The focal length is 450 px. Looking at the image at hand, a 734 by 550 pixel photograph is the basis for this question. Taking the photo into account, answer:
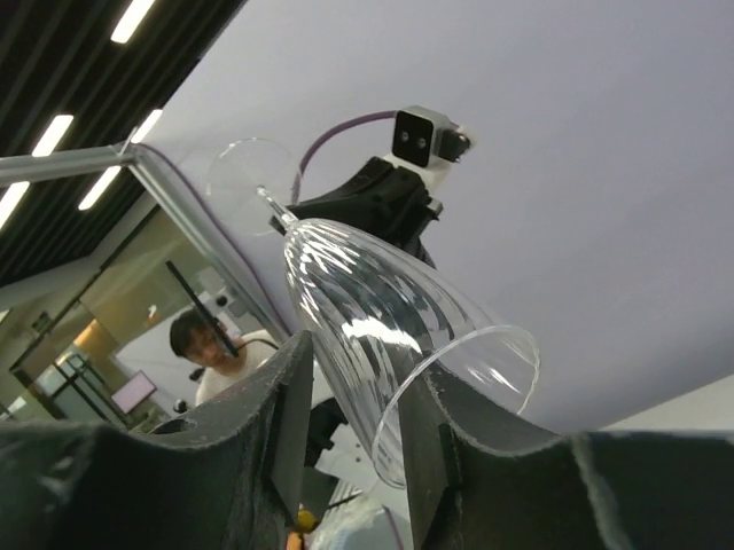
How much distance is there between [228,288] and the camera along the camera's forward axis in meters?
0.923

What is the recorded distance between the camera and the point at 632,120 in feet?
2.072

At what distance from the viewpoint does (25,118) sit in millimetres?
2285

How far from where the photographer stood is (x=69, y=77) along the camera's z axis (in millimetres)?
2249

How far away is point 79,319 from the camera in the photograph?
168.48 inches

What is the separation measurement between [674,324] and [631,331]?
0.207ft

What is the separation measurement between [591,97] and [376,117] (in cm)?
31.7

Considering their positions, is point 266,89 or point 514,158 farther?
point 266,89

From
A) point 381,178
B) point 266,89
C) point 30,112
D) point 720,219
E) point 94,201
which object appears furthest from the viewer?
point 94,201

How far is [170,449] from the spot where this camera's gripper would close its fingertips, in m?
0.117

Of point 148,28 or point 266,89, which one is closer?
point 266,89

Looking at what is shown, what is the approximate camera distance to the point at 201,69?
79.3cm

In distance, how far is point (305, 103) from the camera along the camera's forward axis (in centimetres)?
75.7

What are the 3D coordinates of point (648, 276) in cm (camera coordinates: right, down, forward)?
(44.3, -0.3, 70.0)

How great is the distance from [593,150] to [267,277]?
2.041ft

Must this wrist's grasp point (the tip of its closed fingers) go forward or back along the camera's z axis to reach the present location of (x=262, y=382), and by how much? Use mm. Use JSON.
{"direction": "back", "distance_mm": 52}

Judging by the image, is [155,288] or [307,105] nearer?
[307,105]

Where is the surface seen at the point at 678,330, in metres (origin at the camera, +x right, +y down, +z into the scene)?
(0.501, 0.083, 0.715)

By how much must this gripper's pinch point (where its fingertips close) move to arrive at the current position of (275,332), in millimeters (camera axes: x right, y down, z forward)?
(-185, 92, 782)

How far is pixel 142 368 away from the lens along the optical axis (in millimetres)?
3606

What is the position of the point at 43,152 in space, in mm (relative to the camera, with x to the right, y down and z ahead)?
(-1893, -736, 2596)

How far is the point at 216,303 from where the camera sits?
36.04 inches

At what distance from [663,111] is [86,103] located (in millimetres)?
2860

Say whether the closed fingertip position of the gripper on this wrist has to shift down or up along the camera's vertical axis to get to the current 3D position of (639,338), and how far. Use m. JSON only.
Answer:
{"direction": "down", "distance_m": 0.079}

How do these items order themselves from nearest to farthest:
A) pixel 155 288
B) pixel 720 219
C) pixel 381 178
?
pixel 381 178, pixel 720 219, pixel 155 288

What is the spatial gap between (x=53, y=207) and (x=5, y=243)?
1.386 feet

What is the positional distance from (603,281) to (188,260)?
3.833 meters
